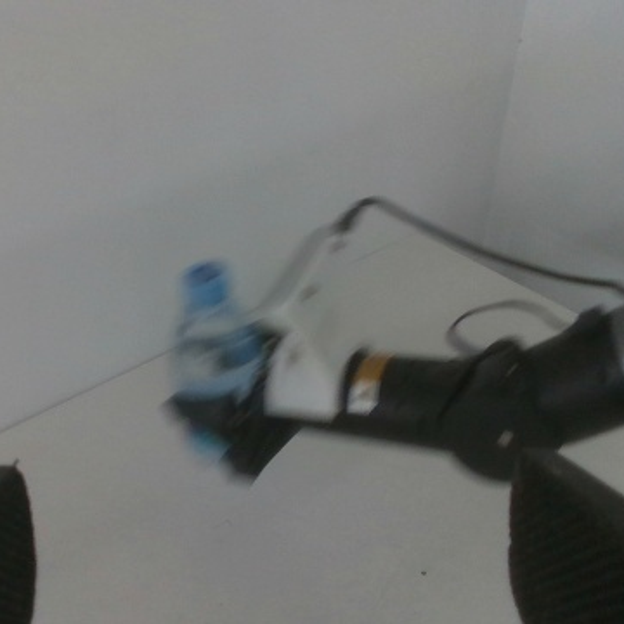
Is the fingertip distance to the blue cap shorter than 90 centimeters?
yes
